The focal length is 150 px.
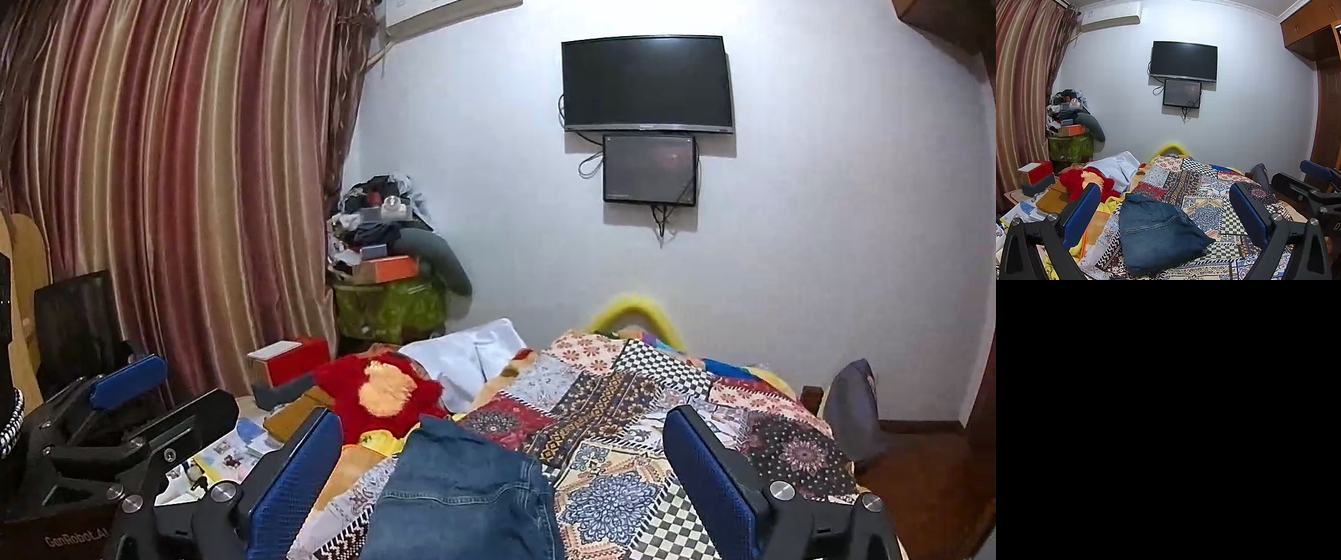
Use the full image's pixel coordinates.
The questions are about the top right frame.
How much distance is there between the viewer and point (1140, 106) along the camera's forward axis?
1.729 meters

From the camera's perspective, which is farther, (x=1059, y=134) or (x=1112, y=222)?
(x=1059, y=134)

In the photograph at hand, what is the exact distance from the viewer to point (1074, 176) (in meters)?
0.634

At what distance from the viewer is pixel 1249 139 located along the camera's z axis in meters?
1.705

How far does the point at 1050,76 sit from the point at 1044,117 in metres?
0.599

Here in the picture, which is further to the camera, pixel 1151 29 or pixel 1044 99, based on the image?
pixel 1151 29

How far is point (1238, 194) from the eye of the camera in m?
0.098

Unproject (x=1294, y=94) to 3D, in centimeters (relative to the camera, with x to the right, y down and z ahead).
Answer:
(174.8, -62.7, 152.9)

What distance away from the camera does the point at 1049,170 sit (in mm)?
898

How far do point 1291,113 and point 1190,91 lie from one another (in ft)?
4.741

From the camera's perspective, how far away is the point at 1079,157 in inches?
58.28

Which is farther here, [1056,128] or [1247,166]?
[1247,166]

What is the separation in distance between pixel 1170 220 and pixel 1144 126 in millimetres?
1425

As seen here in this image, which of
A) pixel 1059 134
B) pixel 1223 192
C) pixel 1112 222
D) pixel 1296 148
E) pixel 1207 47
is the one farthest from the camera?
pixel 1296 148

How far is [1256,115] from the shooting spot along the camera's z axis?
1642mm

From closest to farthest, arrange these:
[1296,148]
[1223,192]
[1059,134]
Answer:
[1223,192] → [1059,134] → [1296,148]

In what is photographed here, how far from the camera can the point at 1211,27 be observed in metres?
1.463

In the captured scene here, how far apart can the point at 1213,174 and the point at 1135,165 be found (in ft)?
1.810

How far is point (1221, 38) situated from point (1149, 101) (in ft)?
3.929

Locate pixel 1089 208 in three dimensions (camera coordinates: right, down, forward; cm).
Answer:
(-5.5, 4.8, 9.0)

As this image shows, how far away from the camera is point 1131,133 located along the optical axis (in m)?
1.799

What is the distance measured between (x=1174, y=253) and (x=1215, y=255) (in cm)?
12.4

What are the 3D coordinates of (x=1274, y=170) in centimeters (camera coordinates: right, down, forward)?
(149.2, 42.7, 175.8)
